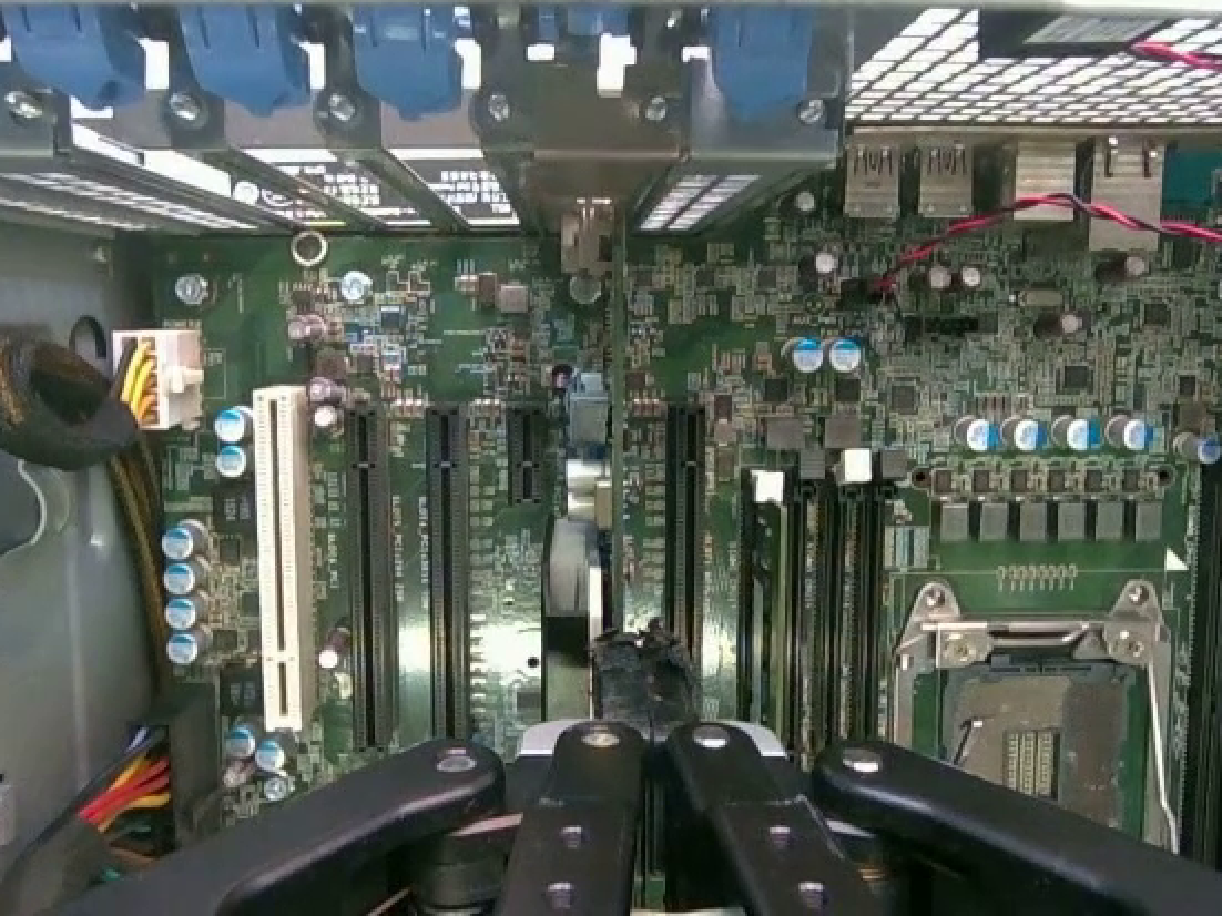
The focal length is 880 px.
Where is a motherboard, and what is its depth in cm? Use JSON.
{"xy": [892, 489], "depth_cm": 21.9}
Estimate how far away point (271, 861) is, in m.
0.081
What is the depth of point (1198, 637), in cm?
23.4
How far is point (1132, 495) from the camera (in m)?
0.231
